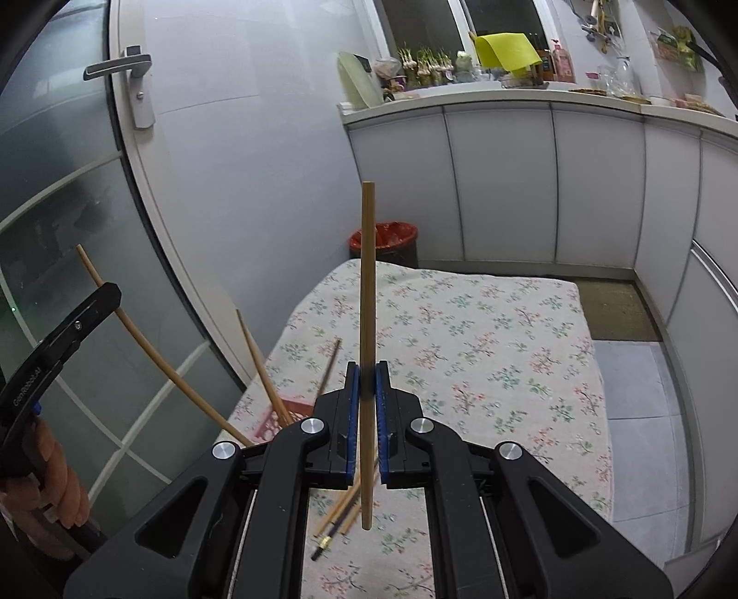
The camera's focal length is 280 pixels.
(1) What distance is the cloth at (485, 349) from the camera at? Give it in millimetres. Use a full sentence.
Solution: Looking through the camera, the cloth at (485, 349) is about 454mm away.
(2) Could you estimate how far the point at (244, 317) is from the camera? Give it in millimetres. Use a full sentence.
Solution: The camera sees the point at (244, 317) at a depth of 662mm.
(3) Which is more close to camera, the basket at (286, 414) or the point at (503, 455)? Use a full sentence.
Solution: Checking the basket at (286, 414) against the point at (503, 455), the one with less depth is the point at (503, 455).
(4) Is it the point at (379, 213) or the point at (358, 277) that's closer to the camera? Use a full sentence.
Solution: Between the point at (379, 213) and the point at (358, 277), the one closer to the camera is the point at (358, 277).
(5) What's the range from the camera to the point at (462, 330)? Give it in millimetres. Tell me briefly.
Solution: The scene depth at the point at (462, 330) is 508mm.
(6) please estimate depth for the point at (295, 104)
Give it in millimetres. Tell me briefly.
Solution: The point at (295, 104) appears at a camera distance of 737mm.
